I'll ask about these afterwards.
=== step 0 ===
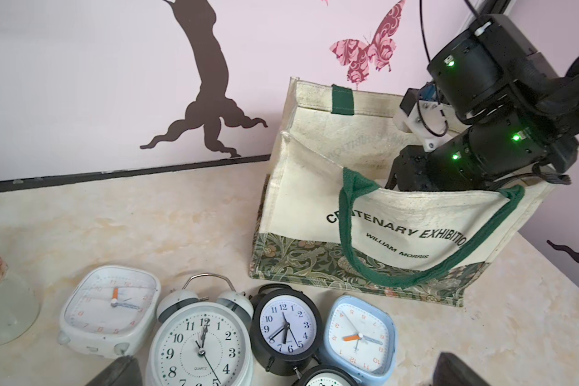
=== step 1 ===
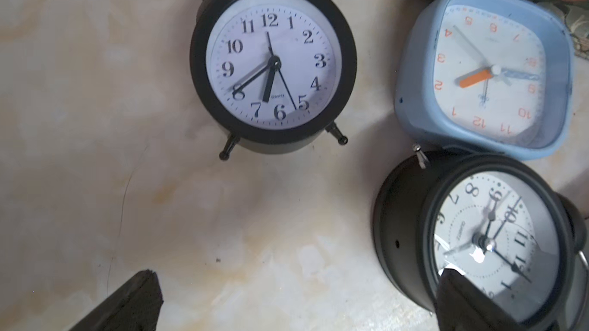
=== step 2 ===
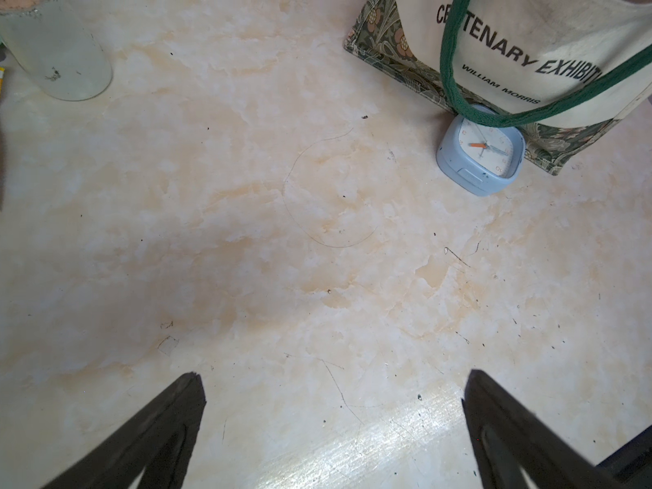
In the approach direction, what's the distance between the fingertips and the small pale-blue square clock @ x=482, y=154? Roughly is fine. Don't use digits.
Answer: twenty-seven centimetres
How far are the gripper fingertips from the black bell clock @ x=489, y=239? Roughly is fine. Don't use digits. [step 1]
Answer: eleven centimetres
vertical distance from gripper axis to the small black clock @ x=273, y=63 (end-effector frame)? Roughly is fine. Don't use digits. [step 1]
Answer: up five centimetres
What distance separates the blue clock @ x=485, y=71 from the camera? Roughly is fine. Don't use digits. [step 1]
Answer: seventeen centimetres
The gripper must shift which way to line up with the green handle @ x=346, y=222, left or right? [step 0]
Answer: right
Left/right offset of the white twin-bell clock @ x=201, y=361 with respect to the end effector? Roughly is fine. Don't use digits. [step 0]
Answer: left eight centimetres
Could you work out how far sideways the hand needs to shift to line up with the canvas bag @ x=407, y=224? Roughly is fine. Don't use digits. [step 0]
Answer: right thirteen centimetres
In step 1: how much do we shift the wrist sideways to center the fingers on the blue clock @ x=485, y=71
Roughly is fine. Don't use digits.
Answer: right eleven centimetres
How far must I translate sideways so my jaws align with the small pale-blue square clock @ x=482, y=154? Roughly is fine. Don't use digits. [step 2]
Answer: right eighteen centimetres
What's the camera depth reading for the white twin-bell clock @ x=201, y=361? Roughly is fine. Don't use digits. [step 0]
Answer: thirty-two centimetres
